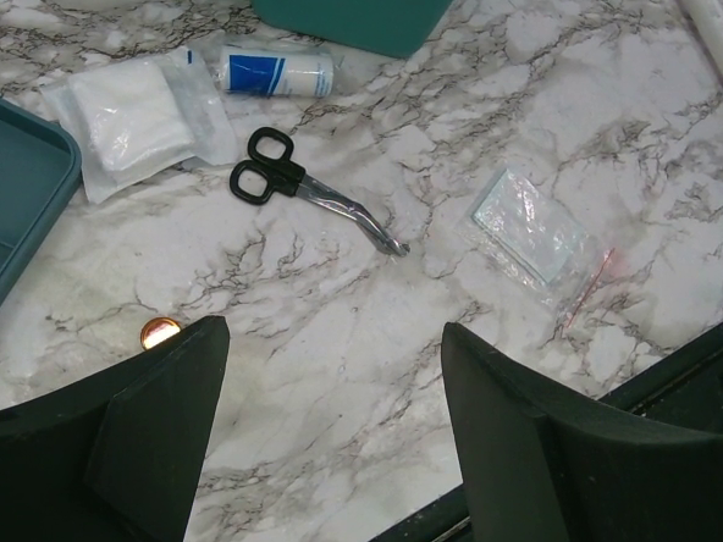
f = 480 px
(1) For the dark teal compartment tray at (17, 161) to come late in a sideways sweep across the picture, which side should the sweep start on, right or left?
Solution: right
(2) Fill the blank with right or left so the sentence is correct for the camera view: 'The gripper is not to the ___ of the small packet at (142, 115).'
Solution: left
